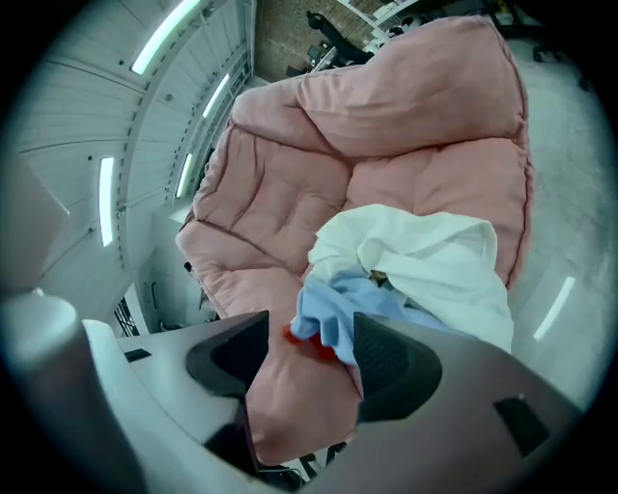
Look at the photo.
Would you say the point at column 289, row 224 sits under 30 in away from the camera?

Yes

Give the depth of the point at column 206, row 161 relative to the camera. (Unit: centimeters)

Approx. 415.5 cm

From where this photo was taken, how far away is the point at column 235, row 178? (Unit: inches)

Approx. 17.0 in

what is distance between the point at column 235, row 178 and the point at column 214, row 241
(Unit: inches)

Approx. 8.7 in

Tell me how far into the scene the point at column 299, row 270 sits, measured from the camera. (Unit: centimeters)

Approx. 40.9 cm

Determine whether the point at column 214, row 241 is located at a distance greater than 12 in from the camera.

Yes

